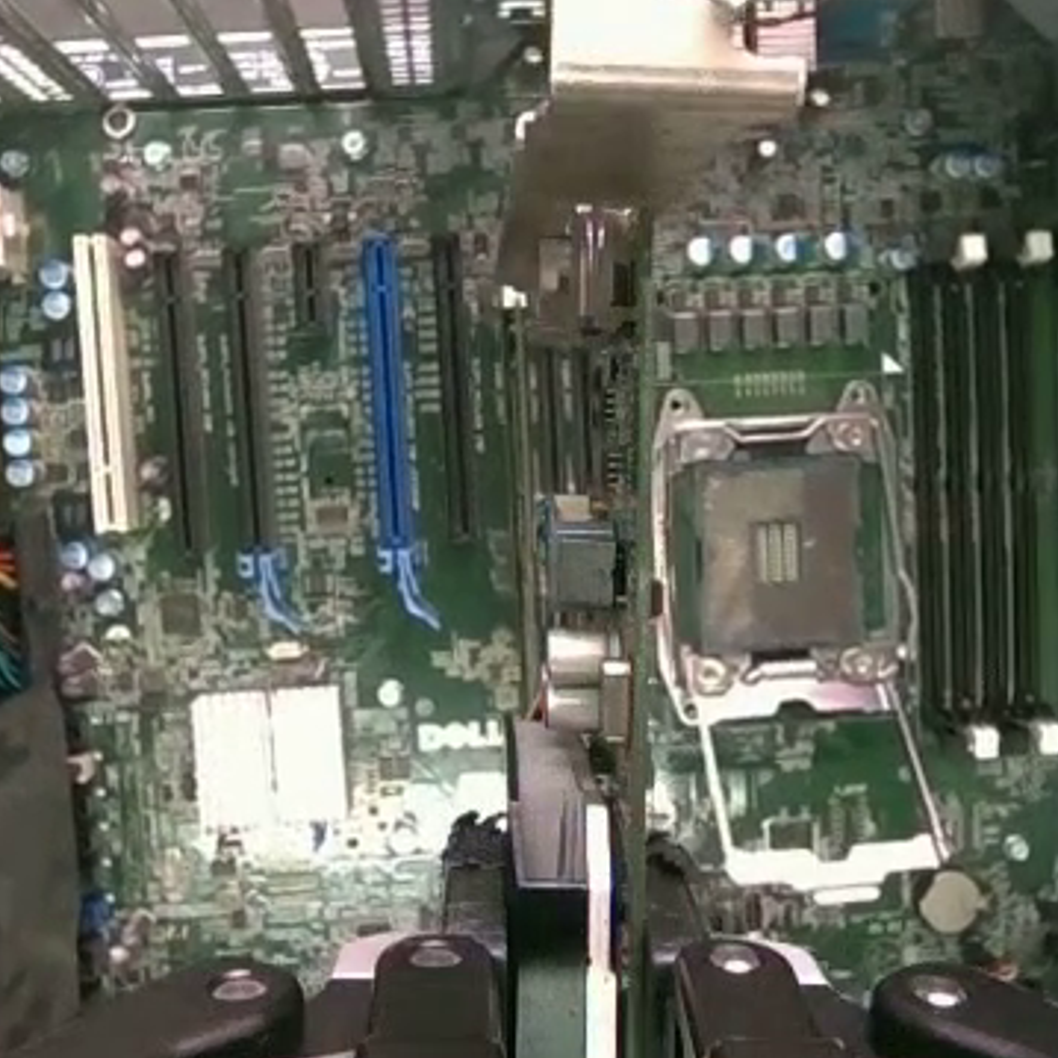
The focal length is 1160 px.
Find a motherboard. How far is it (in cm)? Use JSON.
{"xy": [369, 523], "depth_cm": 35.1}
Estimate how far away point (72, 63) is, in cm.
30.1
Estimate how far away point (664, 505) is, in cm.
35.4
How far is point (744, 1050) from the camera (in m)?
0.089
